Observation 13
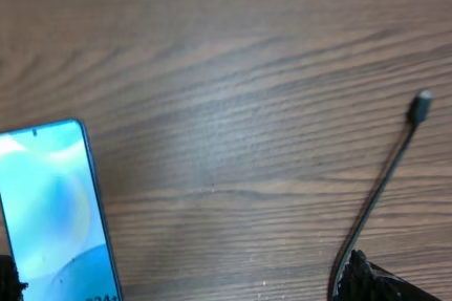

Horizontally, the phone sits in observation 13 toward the left.
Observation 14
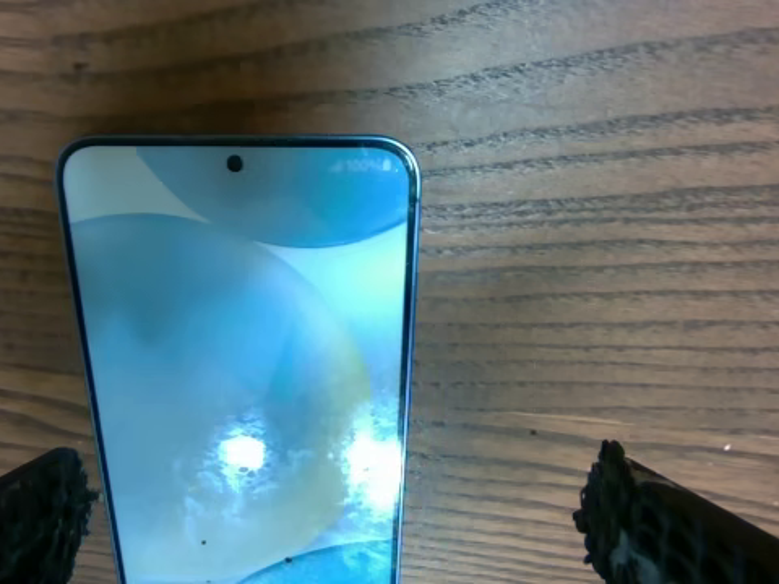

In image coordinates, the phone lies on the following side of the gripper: left.
